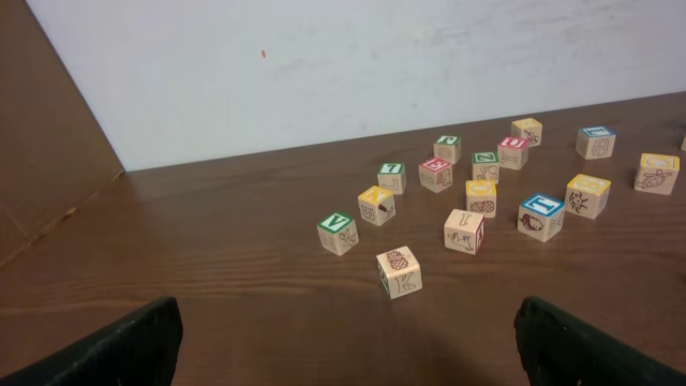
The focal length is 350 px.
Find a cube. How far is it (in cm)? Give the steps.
Pixel: (541, 208)
Opposite edges: (519, 210), (562, 224)
Span in the image = √((562 − 519)² + (224 − 210)²) = 45 px
Real span ≈ 4.1 cm
Depth = focal length × real span / span in the image = 350 × 4.1 / 45 = 31.9 cm
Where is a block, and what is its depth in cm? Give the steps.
Pixel: (397, 262)
Opposite edges: (392, 250), (407, 293)
Span in the image = √((407 − 392)² + (293 − 250)²) = 46 px
Real span ≈ 4.0 cm
Depth = focal length × real span / span in the image = 350 × 4.0 / 46 = 30.4 cm
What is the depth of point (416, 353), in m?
0.260
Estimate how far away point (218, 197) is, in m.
0.534
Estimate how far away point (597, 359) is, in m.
0.063
